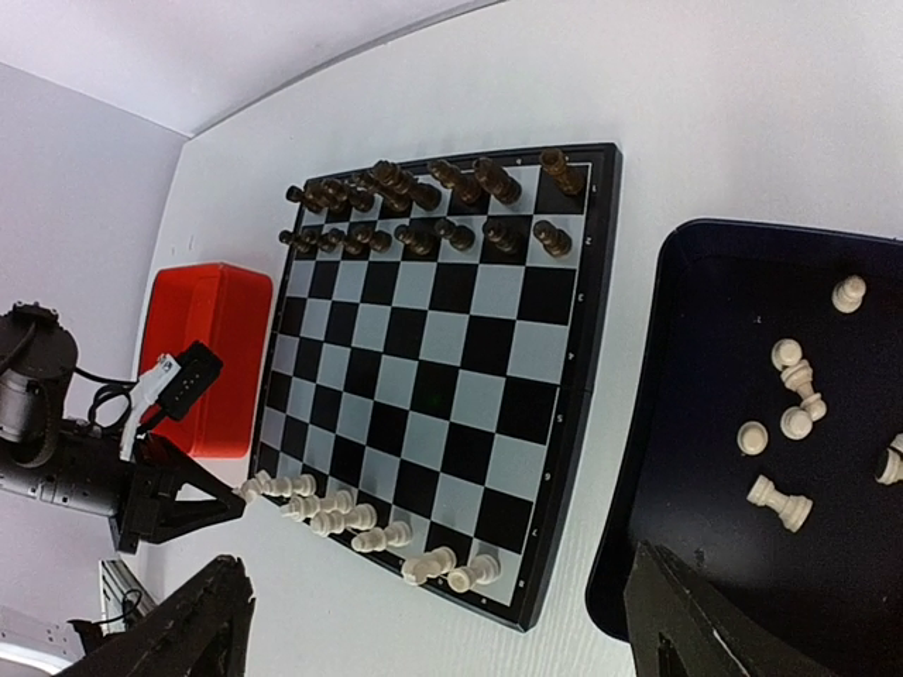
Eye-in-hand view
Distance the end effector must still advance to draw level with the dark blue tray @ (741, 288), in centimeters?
14.0cm

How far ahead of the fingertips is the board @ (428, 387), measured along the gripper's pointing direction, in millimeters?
195mm

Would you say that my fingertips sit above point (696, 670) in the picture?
yes

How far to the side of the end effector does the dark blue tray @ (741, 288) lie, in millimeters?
155mm right

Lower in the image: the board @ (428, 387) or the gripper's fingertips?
the gripper's fingertips

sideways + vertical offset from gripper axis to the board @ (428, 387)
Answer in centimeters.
0.5cm left, then 7.2cm down

